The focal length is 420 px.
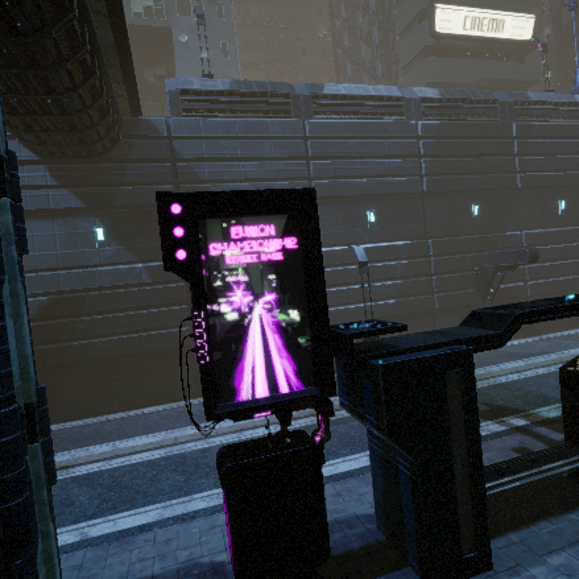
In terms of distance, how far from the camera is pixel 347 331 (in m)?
6.15

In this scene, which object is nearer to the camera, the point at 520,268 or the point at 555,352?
the point at 555,352

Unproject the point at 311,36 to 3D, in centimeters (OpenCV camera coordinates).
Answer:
(335, -3646, 6060)

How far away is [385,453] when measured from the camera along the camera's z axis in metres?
6.99

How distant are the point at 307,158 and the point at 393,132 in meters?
4.68

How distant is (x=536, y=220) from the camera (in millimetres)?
23216

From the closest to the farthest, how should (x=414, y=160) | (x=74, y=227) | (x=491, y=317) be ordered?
1. (x=491, y=317)
2. (x=74, y=227)
3. (x=414, y=160)

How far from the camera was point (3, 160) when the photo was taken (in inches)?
205

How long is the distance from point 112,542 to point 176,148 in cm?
1453

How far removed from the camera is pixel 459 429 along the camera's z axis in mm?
6214

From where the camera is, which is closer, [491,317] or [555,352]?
[491,317]

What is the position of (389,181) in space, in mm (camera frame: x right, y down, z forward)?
(4978, -5333, 20575)

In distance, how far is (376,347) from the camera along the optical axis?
21.6 ft

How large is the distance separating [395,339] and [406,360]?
1.20 metres

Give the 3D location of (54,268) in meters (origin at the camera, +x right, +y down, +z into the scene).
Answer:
(-9.25, -0.84, 17.18)

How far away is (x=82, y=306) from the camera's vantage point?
17.0 meters

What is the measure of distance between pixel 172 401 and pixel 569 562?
1519 cm

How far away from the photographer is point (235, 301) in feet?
20.1

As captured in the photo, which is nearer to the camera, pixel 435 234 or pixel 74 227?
pixel 74 227

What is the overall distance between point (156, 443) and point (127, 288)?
6.94 metres

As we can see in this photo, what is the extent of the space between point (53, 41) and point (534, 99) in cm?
2452

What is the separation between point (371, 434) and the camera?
7.48 meters

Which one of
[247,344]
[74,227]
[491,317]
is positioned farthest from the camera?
[74,227]
